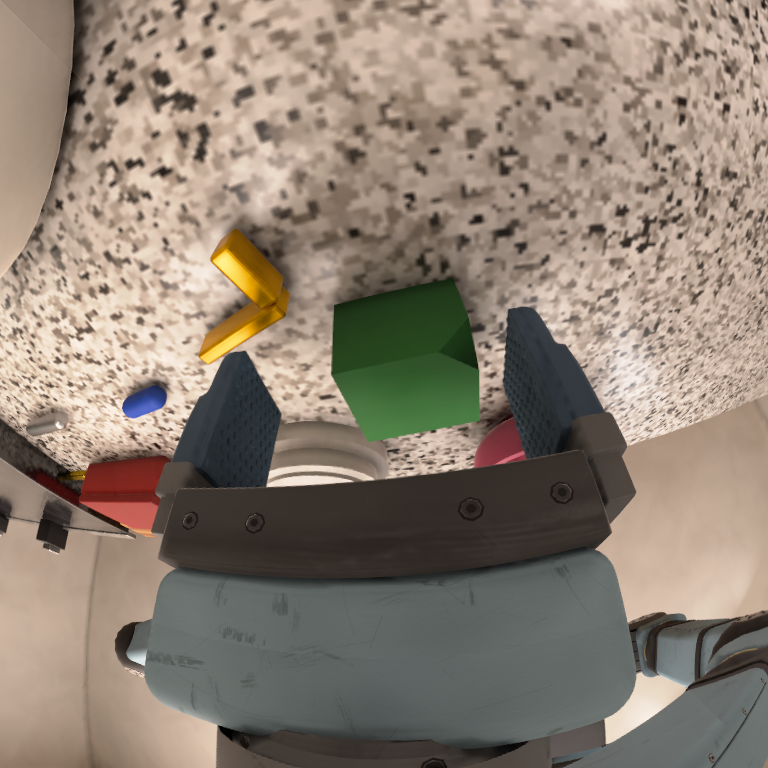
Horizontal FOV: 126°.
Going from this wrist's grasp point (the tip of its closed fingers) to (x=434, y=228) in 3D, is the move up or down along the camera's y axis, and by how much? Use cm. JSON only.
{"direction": "up", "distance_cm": 5.2}

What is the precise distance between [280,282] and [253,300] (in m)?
0.013

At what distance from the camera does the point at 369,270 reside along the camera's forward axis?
135 millimetres

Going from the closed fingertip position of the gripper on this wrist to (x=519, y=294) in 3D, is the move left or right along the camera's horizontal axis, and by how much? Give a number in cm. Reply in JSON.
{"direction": "right", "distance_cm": 6.3}

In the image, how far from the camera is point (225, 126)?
0.083 metres

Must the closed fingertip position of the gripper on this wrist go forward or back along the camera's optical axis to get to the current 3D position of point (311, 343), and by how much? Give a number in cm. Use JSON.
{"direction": "forward", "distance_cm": 3.2}

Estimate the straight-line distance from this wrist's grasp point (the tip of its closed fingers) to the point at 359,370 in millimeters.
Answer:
13

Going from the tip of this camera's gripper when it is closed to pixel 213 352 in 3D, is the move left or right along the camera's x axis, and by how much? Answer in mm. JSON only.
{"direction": "left", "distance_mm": 73}

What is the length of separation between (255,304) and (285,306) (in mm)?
12

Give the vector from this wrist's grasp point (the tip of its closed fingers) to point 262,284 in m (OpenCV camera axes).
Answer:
(-0.042, -0.029, -0.014)

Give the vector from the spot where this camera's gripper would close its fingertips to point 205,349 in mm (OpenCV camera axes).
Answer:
(-77, -9, 9)

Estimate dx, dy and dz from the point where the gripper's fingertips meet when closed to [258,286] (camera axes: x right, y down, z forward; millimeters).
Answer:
(-44, -29, -14)

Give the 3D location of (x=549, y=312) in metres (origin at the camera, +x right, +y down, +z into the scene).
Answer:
(0.082, -0.035, 0.157)

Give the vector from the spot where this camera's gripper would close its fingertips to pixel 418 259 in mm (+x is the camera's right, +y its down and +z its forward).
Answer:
(15, -43, 1)

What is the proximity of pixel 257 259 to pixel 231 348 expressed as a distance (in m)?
0.042

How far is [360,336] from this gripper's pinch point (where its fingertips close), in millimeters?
14

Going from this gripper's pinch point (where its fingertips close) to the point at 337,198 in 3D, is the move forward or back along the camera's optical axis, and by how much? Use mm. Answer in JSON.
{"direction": "back", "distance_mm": 22}

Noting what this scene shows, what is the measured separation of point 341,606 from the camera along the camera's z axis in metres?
0.050

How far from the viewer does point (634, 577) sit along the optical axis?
1.431 m

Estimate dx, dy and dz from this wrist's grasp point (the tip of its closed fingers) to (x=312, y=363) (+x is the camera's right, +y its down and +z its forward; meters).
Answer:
(-0.035, -0.004, 0.043)
